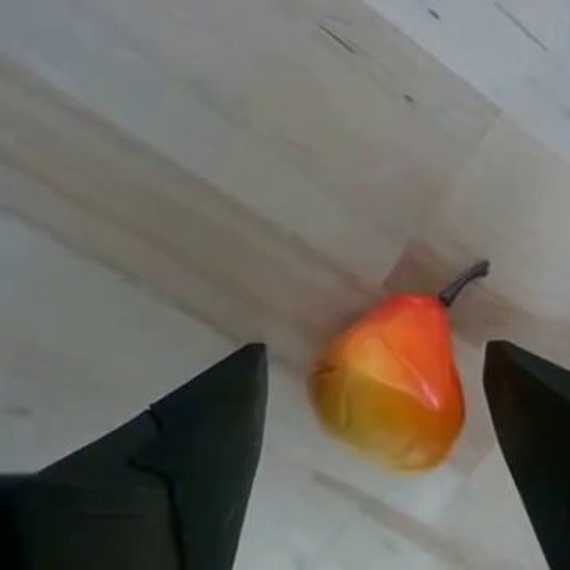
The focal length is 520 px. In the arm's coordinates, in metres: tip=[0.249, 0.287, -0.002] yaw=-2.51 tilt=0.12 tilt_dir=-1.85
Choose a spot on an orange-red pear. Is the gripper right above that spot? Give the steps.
Orange-red pear: pixel (388, 380)
Where the gripper would land: (390, 369)
Gap right in the image ≈ -0.003 m
Gap up in the image ≈ 0.007 m (as if seen from straight overhead; perspective puts the point's pixel below the landing spot)
Image right, in the arm's axes = (cos(yaw), sin(yaw)) = (cos(-2.51), sin(-2.51)) = (-0.807, -0.590)
Image up, in the arm's axes = (-sin(yaw), cos(yaw)) = (0.590, -0.807)
Move = gap right * image right + gap up * image up = -0.003 * (-0.807, -0.590) + 0.007 * (0.590, -0.807) = (0.007, -0.004) m
New position = tip + move = (0.249, 0.287) + (0.007, -0.004) = (0.256, 0.283) m
Distance to move = sqrt(0.007^2 + (-0.004)^2) = 0.008 m
Lined up (within 0.02 m)? 0.008 < 0.02, so yes
